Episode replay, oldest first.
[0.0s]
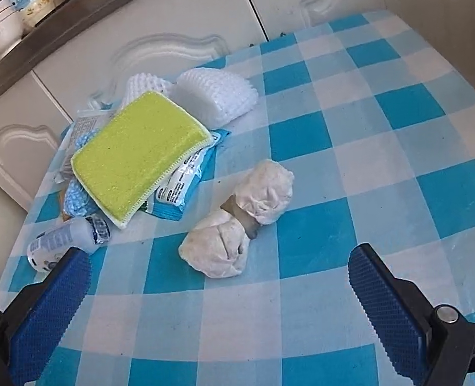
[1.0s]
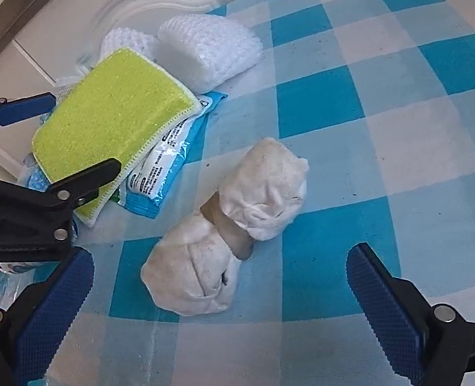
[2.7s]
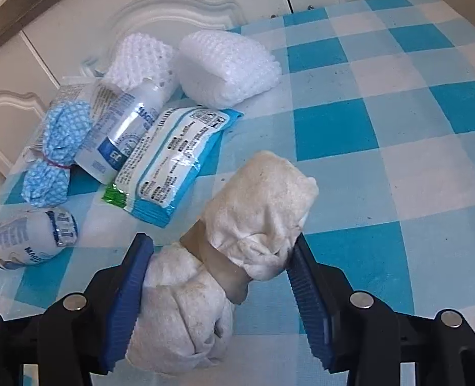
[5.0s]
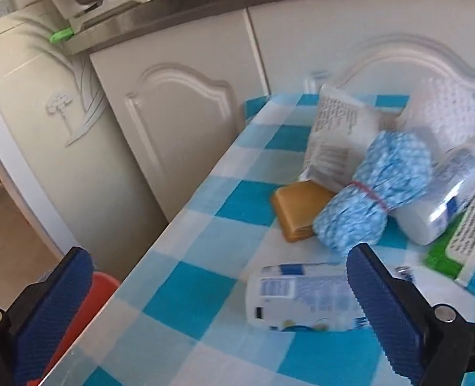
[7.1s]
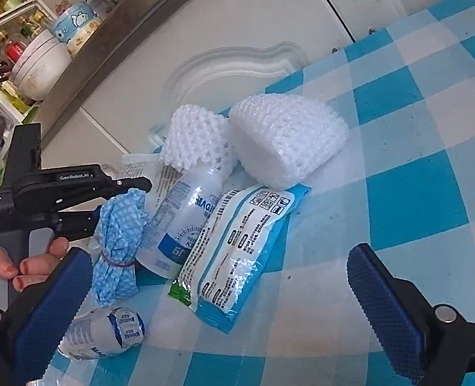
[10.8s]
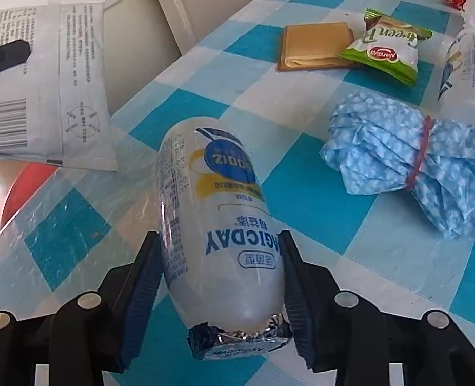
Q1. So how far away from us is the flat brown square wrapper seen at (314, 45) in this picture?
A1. ~21.6 centimeters.

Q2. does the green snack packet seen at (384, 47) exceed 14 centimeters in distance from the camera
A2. Yes.

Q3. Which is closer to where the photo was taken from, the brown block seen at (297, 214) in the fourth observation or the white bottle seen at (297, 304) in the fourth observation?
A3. The white bottle.

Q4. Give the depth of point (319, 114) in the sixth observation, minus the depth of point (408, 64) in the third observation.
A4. -4.1 centimeters.

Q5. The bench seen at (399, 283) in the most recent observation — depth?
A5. ~12.1 centimeters.

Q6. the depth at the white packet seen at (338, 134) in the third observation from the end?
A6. ~26.8 centimeters.

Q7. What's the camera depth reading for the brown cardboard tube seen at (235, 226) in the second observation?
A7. ~14.4 centimeters.

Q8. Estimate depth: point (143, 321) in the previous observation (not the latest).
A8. ~23.9 centimeters.

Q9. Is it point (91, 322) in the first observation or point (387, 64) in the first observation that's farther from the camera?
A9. Point (387, 64) in the first observation.

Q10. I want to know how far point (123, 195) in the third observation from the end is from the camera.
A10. ~85.1 centimeters.

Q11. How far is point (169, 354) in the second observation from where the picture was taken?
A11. ~15.1 centimeters.

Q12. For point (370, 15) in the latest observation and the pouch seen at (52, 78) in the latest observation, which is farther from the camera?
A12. Point (370, 15) in the latest observation.

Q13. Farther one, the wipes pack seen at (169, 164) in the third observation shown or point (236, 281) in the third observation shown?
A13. The wipes pack seen at (169, 164) in the third observation shown.

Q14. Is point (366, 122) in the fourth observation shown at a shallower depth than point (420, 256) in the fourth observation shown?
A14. No.

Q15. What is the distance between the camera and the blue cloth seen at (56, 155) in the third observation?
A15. ~23.3 centimeters.

